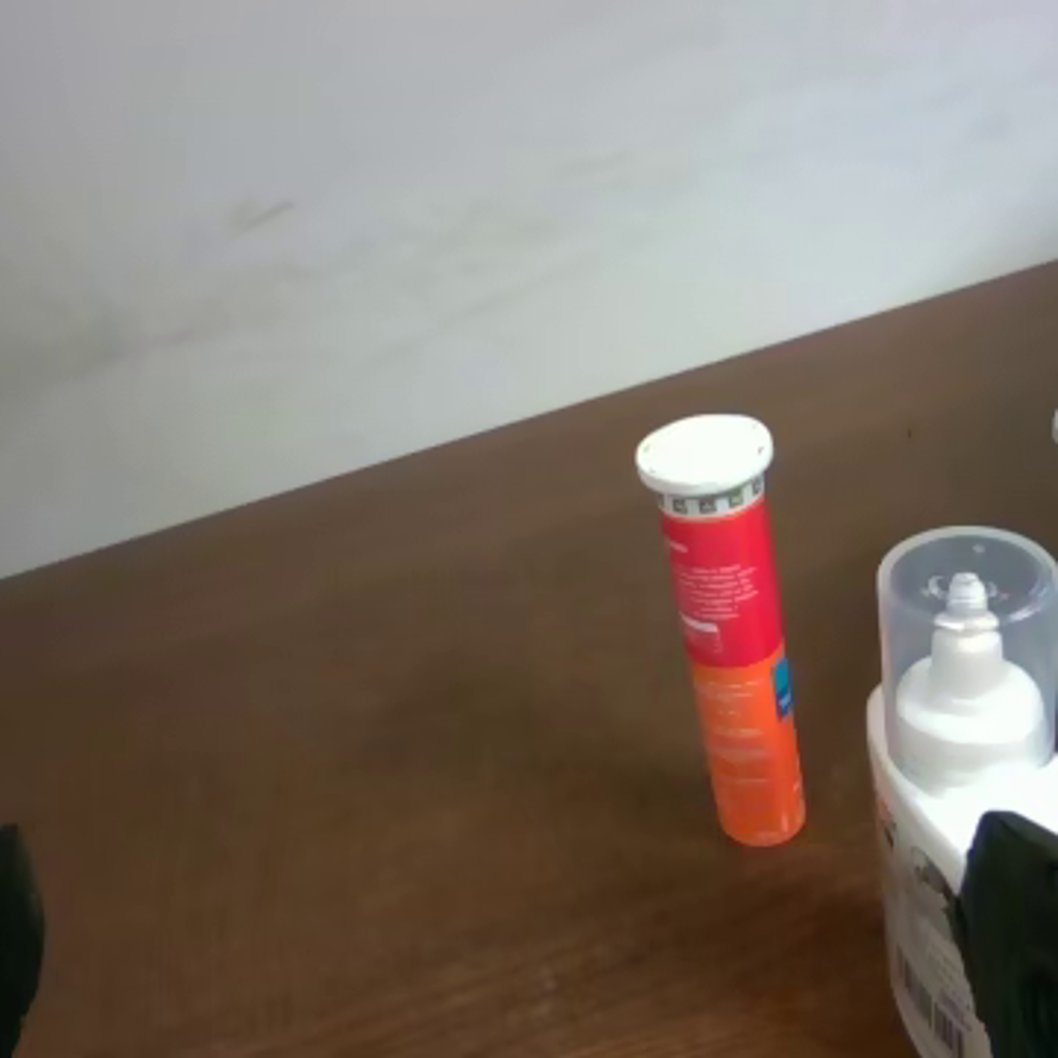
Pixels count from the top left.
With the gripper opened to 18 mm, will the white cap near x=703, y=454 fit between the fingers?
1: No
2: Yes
1
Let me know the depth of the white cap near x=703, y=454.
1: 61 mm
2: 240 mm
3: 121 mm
2
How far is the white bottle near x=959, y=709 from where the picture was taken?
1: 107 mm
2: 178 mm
2
